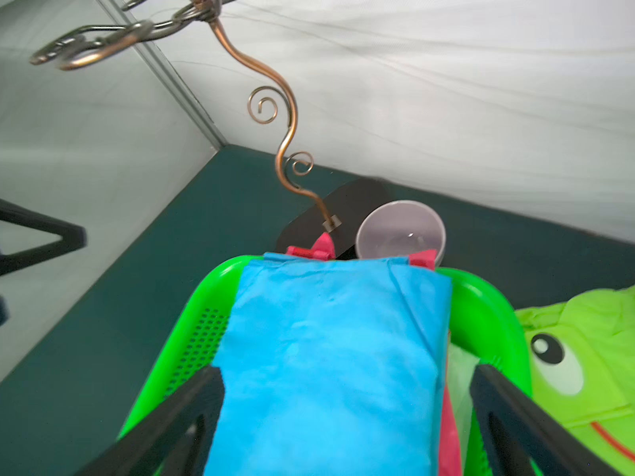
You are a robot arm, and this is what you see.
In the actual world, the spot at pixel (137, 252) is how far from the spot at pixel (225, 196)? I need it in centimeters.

22.9 cm

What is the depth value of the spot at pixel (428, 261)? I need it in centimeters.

28.0 cm

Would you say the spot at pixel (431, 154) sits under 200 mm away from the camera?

No

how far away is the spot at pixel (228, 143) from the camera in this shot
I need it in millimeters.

790 mm

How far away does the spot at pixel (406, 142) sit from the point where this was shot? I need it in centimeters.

41.4 cm

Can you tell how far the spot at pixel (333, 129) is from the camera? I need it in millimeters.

479 mm

